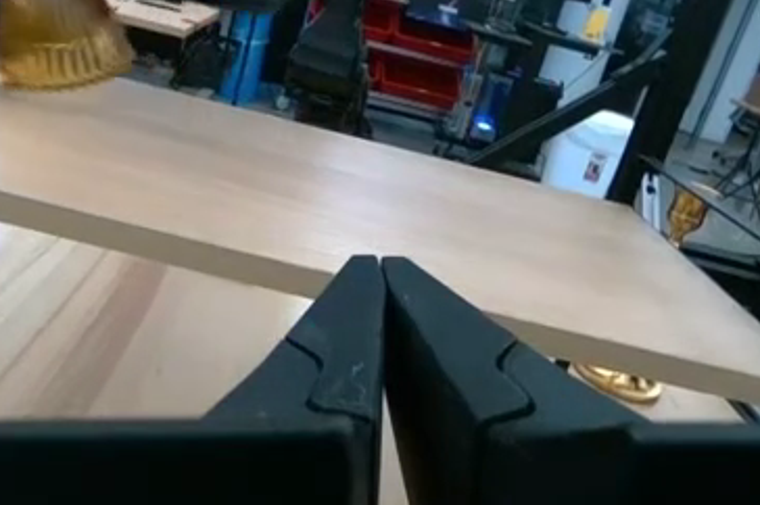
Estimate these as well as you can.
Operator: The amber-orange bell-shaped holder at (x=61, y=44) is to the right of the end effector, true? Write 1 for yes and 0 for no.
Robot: 0
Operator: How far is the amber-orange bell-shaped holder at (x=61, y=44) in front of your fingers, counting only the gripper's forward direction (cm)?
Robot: 25.7
